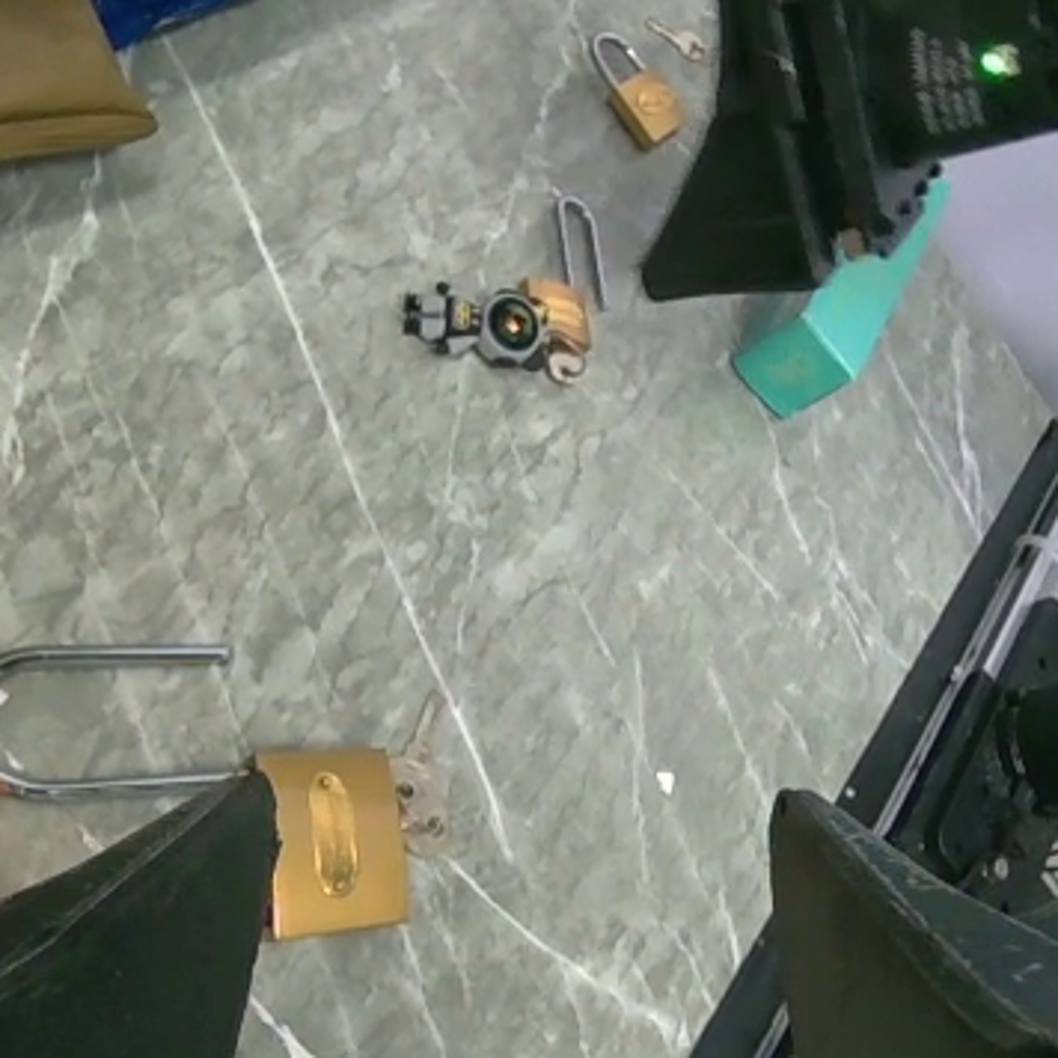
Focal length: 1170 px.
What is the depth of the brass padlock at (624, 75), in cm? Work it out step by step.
Actual size ~ 6.3 cm
Edge pixels: (596, 36), (669, 137)
Apparent size = sqrt((669 - 596)**2 + (137 - 36)**2) = 125 px
Distance = focal length * actual size / apparent size = 1170 * 6.3 / 125 = 59.0 cm
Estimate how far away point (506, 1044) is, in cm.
39.0
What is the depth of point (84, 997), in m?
0.093
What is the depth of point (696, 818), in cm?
46.5
